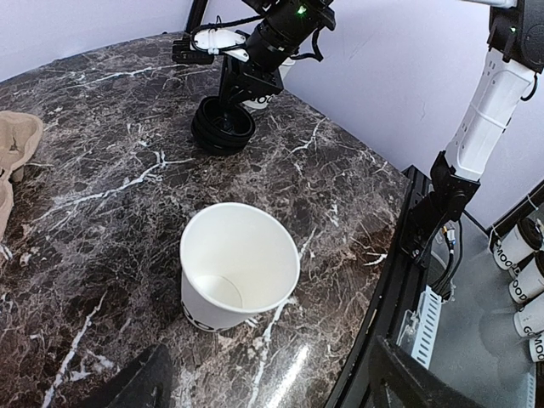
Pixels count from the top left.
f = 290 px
[request] Hey, is the brown pulp cup carrier within 90 cm of your fingertips right now?
[A] No
[B] Yes
[reply] B
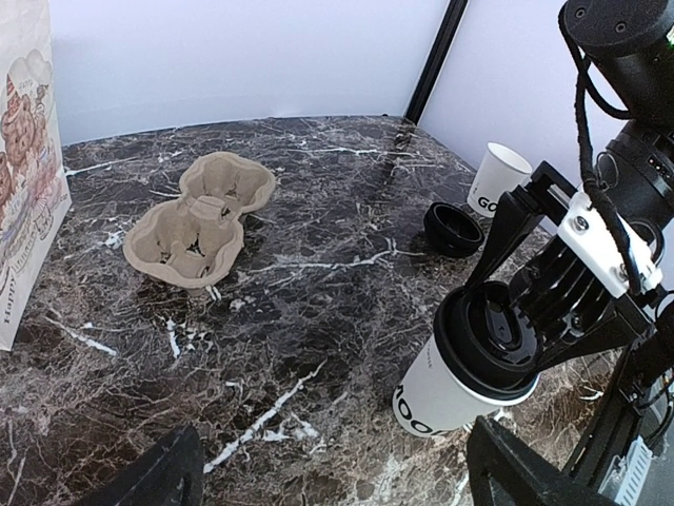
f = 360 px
[request] Hey, is the paper bag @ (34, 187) within 80 cm of your fingertips right now?
[A] Yes
[B] No
[reply] A
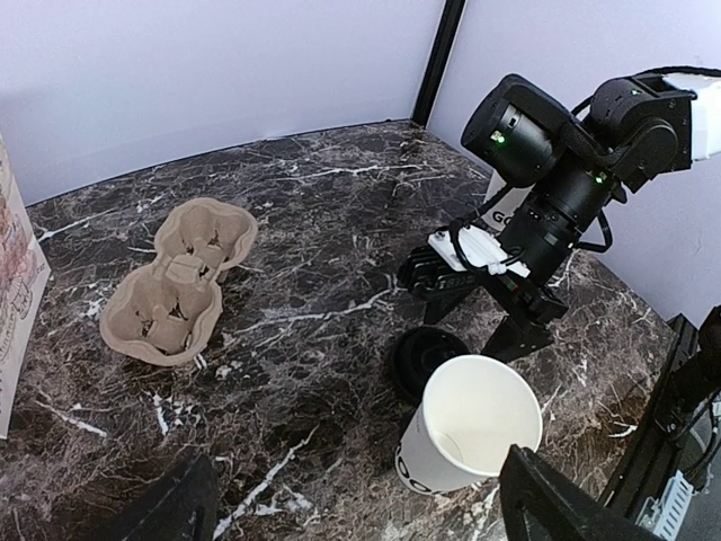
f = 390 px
[request] Hey, is the black lid within 51 cm of your fingertips right now?
[A] Yes
[B] No
[reply] A
